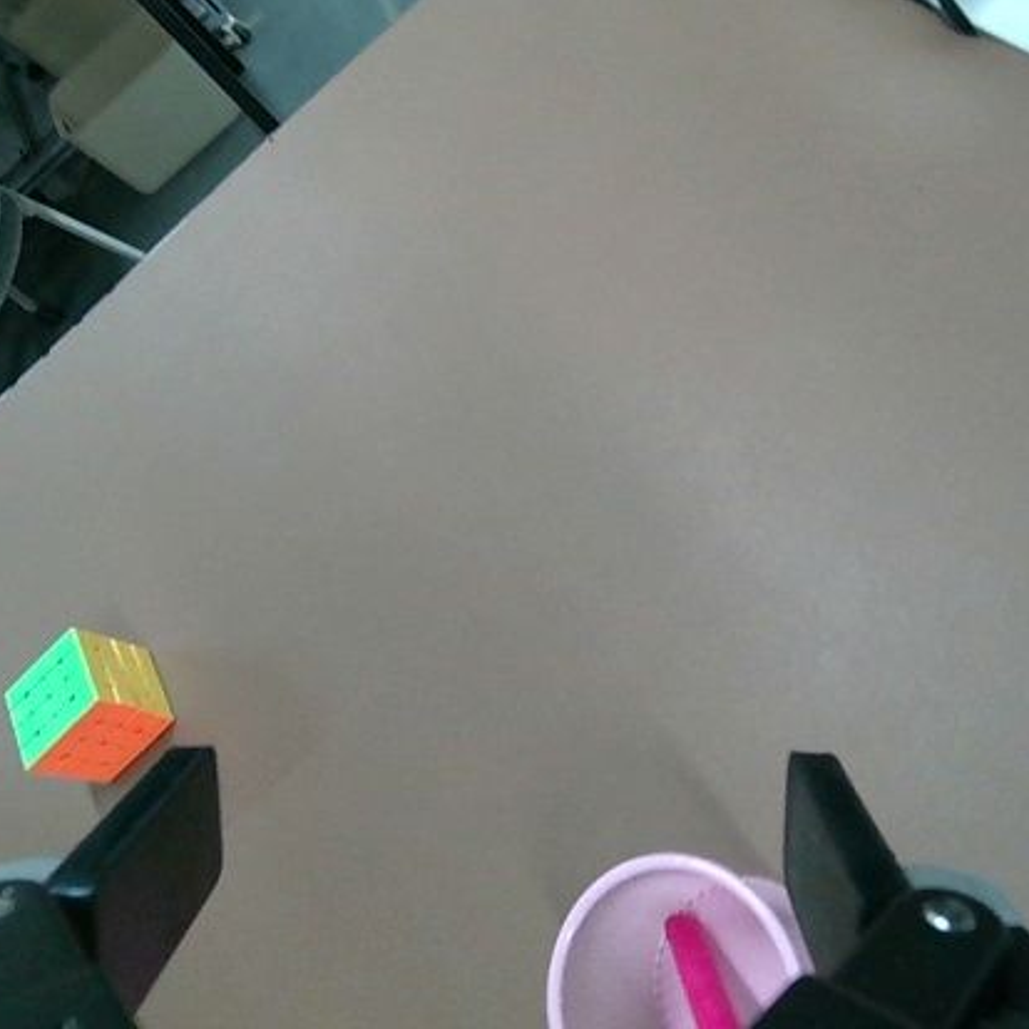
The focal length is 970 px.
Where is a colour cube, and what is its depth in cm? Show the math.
Pixel: (93, 702)
Edges: (36, 659), (135, 757)
Apparent span = sqrt((135 - 36)^2 + (757 - 659)^2) = 139 px
Actual span ≈ 8.3 cm
Depth = focal length * actual span / apparent span = 970 * 8.3 / 139 = 57.9 cm
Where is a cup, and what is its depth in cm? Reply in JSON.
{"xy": [632, 950], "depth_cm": 38.3}
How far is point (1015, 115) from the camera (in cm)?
50.4
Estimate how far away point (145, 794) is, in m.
0.131
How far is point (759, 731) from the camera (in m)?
0.433
